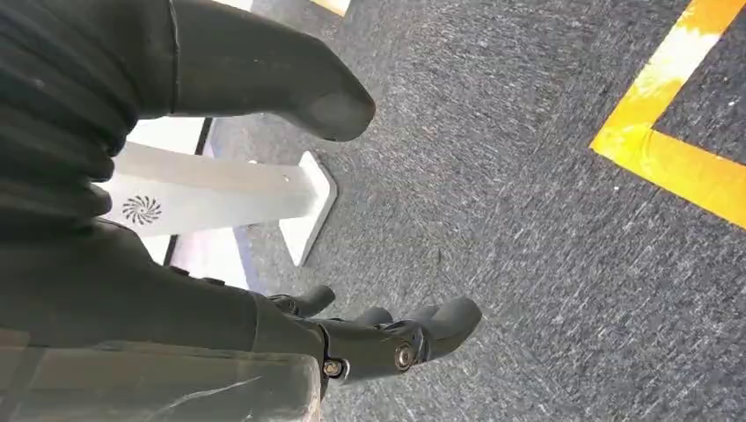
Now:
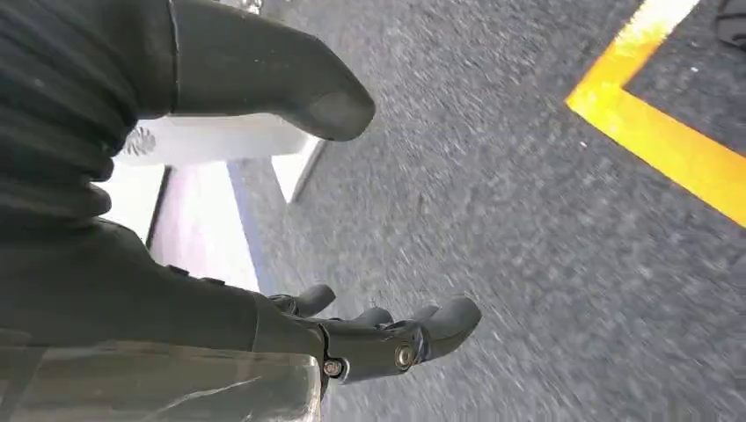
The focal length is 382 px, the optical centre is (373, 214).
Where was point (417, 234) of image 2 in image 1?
[439, 293]
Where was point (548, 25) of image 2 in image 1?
[560, 72]
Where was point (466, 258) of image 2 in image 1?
[497, 319]
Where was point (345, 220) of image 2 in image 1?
[358, 281]
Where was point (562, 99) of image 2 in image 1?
[585, 144]
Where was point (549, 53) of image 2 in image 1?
[564, 99]
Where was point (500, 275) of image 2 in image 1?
[539, 336]
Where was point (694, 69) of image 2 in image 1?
[731, 103]
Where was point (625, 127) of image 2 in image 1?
[661, 168]
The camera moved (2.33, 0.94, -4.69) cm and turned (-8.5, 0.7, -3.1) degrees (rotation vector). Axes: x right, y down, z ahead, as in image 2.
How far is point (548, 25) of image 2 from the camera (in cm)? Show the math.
Same point in image 1: (560, 72)
Lens distortion: small
Corrected for the turn = (560, 72) rotated by (8.5, -0.7, 3.1) degrees = (576, 16)
Disparity in x = 576 − 548 = 28 px
Pixels from centre = 576 − 373 = 203 px
Depth = (focal length × move right − pixels from centre × move ahead) ÷ disparity = (382 × 2.33 − 203 × (-4.69)) ÷ 28 = (890.06 − (-952.07)) ÷ 28 = 1842.13 ÷ 28 = 65.8 cm
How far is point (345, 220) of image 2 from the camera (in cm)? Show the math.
Same point in image 1: (358, 281)
Lens distortion: small
Corrected for the turn = (358, 281) rotated by (8.5, -0.7, 3.1) degrees = (352, 223)
Disparity in x = 352 − 345 = 7 px, too small to triangulate
Depth by eye ≈ 110.6 cm
